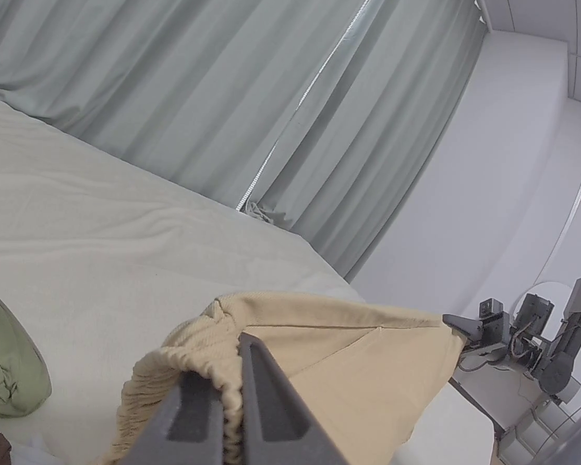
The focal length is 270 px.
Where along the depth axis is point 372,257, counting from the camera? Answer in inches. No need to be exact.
About 92 inches.
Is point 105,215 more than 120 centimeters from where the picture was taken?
No.
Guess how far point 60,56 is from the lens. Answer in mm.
About 596 millimeters.
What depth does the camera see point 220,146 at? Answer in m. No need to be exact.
About 1.19 meters.
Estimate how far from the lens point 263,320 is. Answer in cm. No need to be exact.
About 10 centimeters.
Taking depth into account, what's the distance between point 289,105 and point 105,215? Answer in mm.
About 1040 millimeters.
